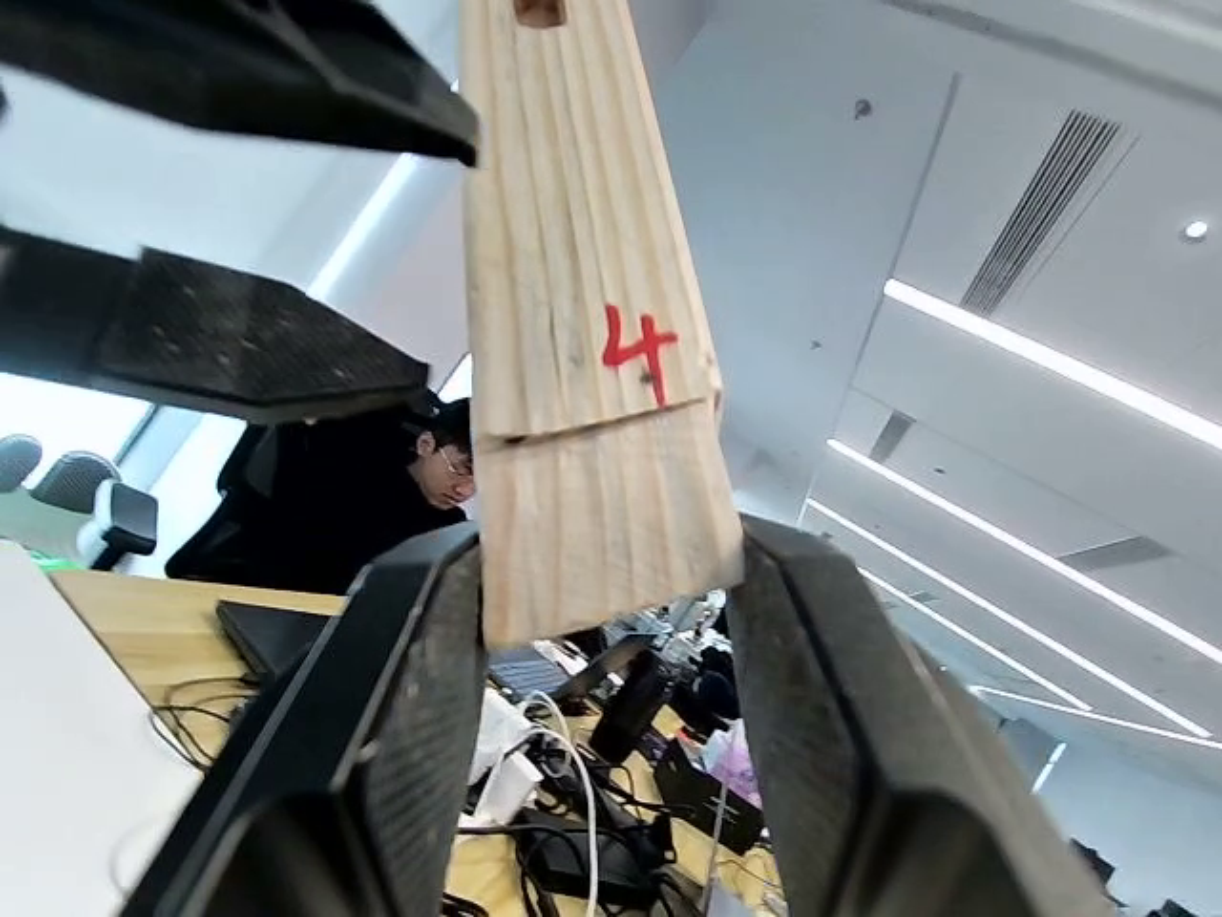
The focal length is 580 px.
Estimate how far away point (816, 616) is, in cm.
6.5
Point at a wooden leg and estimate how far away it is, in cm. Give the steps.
Pixel: (573, 174)
Endpoints: (471, 325), (704, 312)
Size in the image = √((704 - 471)² + (325 - 312)²) = 233 px
Actual size ≈ 4.2 cm
Distance = focal length · actual size / size in the image = 580 · 4.2 / 233 = 10.5 cm
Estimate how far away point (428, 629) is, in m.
0.07
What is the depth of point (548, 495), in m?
0.09
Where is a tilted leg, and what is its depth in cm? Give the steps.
Pixel: (583, 346)
Endpoints: (468, 325), (704, 312)
Size in the image = √((704 - 468)² + (325 - 312)²) = 236 px
Actual size ≈ 4.3 cm
Distance = focal length · actual size / size in the image = 580 · 4.3 / 236 = 10.6 cm
